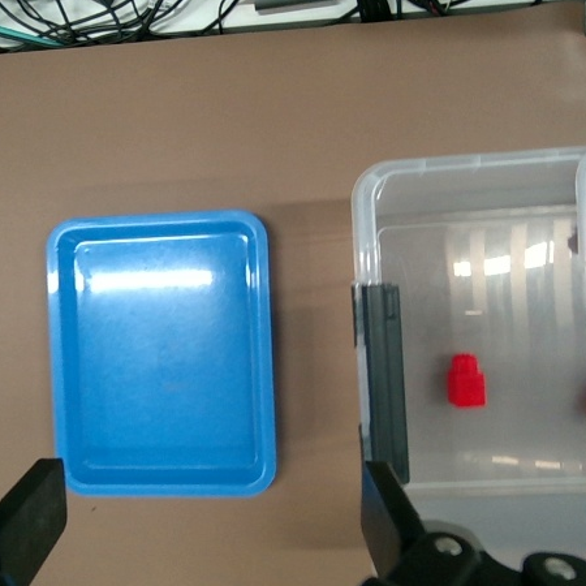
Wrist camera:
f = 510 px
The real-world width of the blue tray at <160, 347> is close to 26.3 centimeters.
